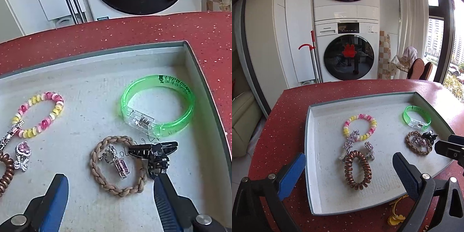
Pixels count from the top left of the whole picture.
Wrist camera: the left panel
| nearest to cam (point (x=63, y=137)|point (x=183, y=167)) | point (x=183, y=167) |
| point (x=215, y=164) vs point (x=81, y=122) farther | point (x=81, y=122) |
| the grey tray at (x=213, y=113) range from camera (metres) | 0.170 |
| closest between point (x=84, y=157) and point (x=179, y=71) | point (x=84, y=157) |
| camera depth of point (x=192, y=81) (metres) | 0.220 |
